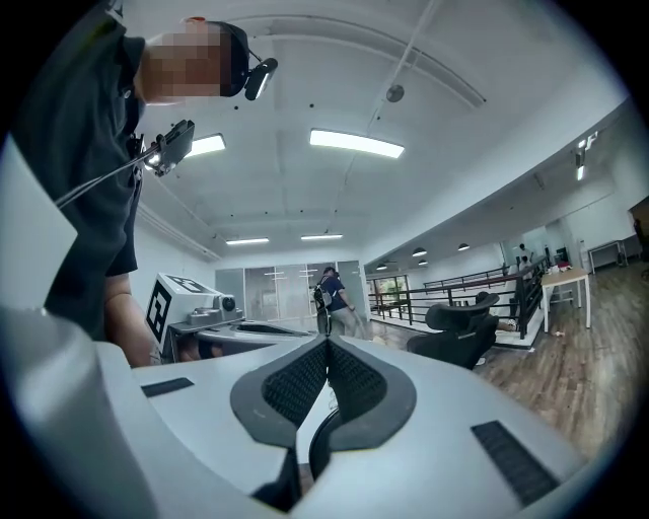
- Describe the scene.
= A fisheye view looks past pale gripper parts with dark textured pads into a bright white room with ceiling lights. A person in a dark shirt and cap stands close on the left, and another person stands further back. On the right are a black chair, dark railings, a light-topped table and a wood-look floor.
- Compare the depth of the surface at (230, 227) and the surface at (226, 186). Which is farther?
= surface at (230, 227)
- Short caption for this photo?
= Gripper-camera view of a bright workspace
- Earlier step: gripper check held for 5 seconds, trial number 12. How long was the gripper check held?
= The gripper check was held for 5 seconds.
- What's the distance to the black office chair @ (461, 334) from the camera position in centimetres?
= 48
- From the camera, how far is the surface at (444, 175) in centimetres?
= 216
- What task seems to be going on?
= Someone seems to be using or setting up hand-held gripper equipment, though the exact task isn't clear.
